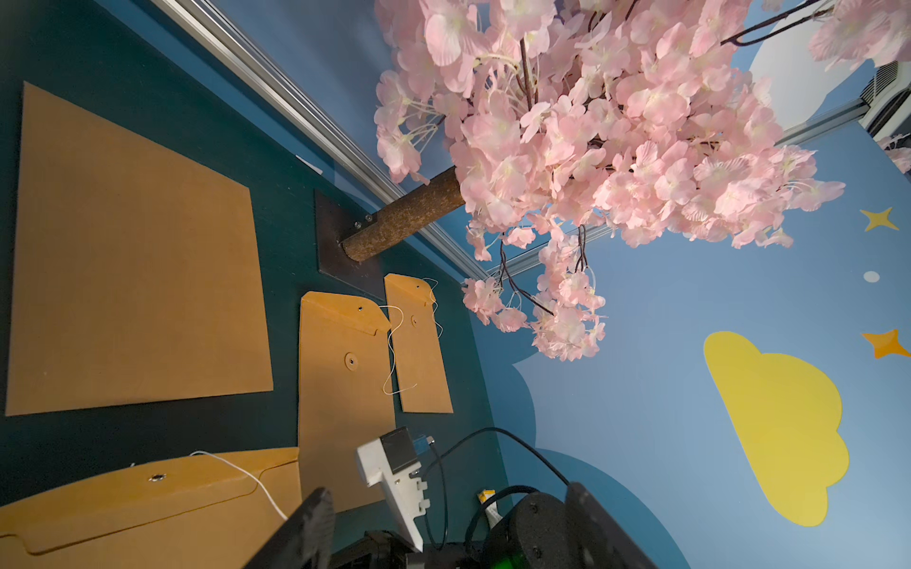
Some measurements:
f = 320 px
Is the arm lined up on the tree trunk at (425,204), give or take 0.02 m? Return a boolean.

false

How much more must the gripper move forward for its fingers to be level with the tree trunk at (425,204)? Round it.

~15 in

